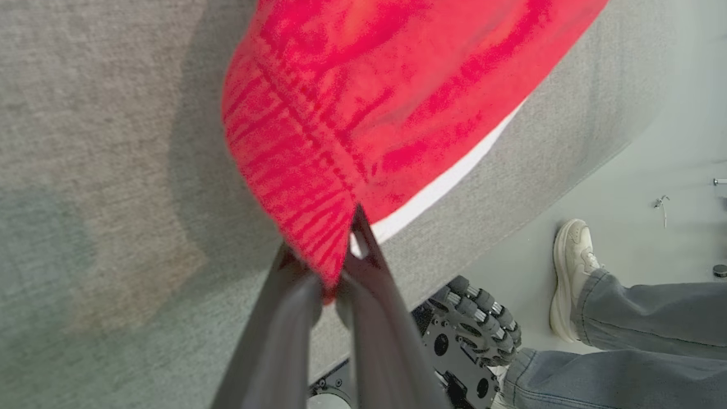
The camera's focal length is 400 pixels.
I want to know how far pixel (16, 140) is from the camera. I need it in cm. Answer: 7.5 centimetres
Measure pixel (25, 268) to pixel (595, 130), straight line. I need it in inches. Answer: 13.0 inches
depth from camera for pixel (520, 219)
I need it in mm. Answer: 246 millimetres
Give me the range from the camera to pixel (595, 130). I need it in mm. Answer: 298 millimetres
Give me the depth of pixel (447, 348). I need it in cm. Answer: 45.2 centimetres
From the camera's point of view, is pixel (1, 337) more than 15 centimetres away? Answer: no
